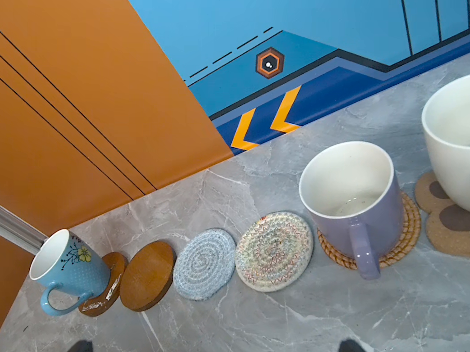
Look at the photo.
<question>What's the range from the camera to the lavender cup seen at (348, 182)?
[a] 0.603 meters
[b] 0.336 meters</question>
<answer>b</answer>
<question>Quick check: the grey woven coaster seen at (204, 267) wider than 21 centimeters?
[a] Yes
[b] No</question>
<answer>b</answer>
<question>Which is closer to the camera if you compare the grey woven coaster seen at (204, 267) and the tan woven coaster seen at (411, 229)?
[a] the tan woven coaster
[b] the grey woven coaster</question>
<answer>a</answer>
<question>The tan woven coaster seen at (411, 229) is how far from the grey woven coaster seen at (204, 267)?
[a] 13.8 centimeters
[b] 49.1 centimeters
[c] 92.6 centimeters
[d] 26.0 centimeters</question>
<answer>d</answer>
